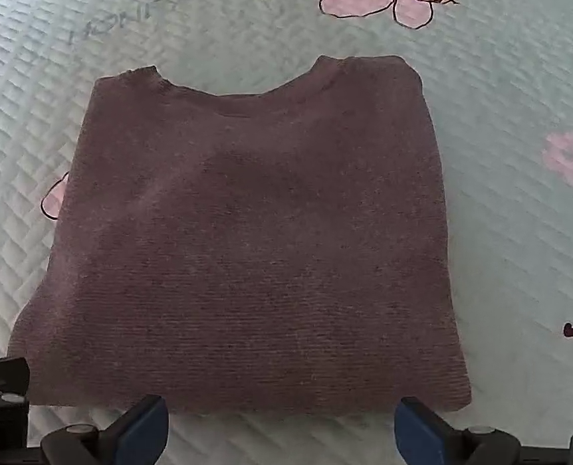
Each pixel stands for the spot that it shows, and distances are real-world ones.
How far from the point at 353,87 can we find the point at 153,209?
16.7cm

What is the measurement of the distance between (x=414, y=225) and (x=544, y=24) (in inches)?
12.82

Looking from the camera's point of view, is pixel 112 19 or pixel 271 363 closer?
pixel 271 363

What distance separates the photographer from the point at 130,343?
24.5 centimetres

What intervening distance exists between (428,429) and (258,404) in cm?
15.4

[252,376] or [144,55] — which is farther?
[144,55]

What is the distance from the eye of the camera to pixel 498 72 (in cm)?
39.7

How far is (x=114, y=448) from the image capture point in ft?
0.304

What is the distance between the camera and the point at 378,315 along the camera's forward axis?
0.823 feet

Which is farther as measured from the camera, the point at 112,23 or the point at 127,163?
the point at 112,23

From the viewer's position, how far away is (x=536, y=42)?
1.371ft

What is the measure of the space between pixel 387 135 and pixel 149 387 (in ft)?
0.702

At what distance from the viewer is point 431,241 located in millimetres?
278

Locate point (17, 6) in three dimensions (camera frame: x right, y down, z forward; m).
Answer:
(-0.359, -0.318, 0.554)

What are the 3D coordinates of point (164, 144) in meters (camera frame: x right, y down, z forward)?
(-0.081, -0.060, 0.326)

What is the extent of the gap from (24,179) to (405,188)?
0.299 meters

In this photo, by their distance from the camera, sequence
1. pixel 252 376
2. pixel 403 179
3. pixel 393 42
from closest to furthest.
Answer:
1. pixel 252 376
2. pixel 403 179
3. pixel 393 42

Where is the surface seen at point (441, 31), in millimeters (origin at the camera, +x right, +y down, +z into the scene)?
(145, -195, 433)

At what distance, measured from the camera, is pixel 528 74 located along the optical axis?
0.394m

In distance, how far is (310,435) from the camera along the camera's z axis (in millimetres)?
251

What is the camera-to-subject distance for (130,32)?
0.471 metres

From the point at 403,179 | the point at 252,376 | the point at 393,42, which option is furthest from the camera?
the point at 393,42

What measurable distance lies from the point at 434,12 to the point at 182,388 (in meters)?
0.419
